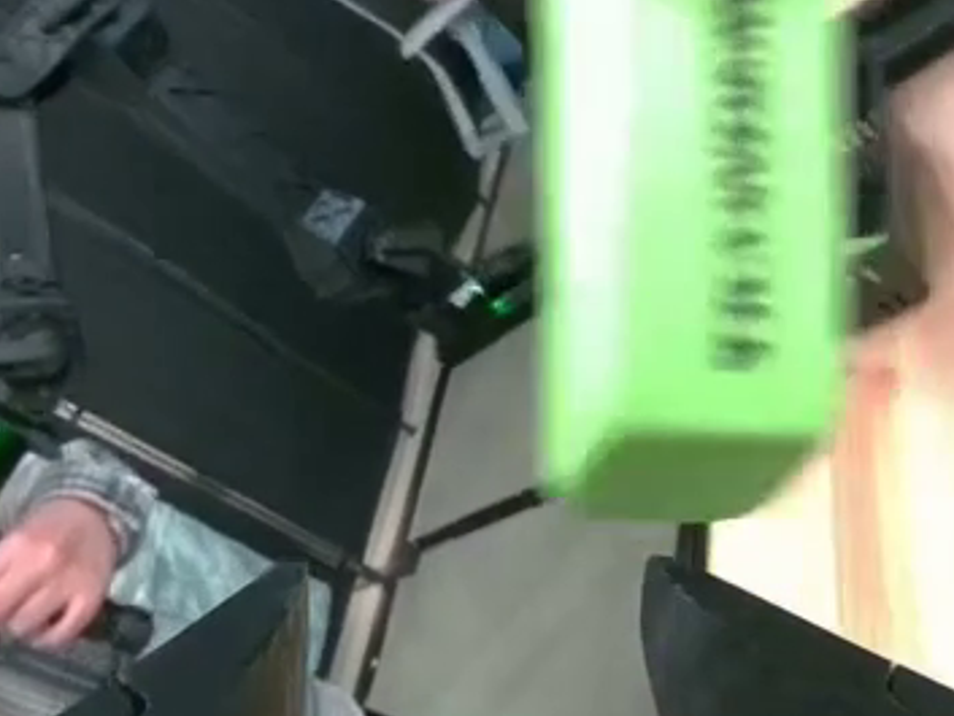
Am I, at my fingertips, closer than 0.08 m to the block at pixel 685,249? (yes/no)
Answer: Yes.
